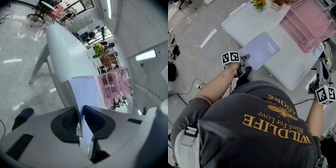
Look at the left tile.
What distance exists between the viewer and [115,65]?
8.492 ft

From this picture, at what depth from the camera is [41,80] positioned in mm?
683

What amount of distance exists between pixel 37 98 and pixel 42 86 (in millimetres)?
207

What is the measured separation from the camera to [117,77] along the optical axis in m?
0.39

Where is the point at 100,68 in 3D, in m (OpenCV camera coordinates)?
(1.037, -0.988, 2.932)

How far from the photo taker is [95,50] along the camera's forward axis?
0.32 metres

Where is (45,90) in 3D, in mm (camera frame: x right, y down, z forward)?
(-663, 120, 710)

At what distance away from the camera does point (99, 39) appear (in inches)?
205.72

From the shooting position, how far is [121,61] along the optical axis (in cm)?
642.6

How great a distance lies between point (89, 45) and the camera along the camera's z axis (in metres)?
1.77

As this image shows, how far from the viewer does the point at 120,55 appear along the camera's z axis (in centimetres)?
609.6

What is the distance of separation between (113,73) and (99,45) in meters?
0.26

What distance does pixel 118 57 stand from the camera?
21.105 ft

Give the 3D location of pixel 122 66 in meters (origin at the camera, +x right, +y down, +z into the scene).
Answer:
(6.322, -2.840, 6.807)
